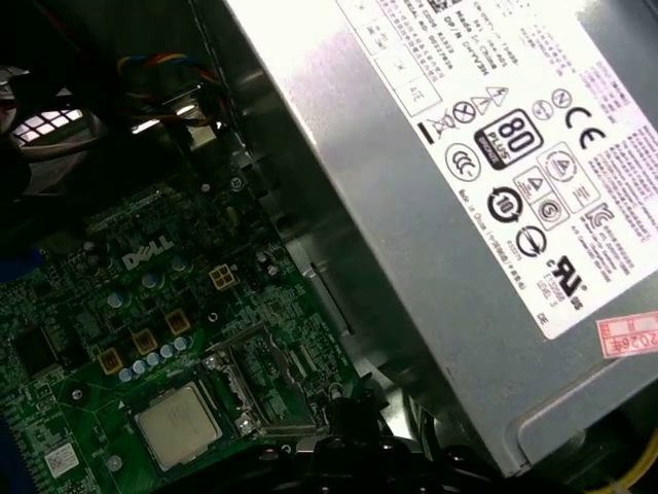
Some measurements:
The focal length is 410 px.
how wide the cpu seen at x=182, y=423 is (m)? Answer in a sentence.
The physical width of the cpu seen at x=182, y=423 comes out to 0.033 m.

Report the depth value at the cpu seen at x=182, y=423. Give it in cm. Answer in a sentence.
From the lens, the cpu seen at x=182, y=423 is about 19.5 cm away.

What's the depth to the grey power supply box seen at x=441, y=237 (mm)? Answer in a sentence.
The grey power supply box seen at x=441, y=237 has a depth from the camera of 75 mm.

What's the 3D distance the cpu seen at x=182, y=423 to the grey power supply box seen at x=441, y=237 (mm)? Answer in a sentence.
In the real scene, the cpu seen at x=182, y=423 and the grey power supply box seen at x=441, y=237 are separated by 173 mm, point to point.

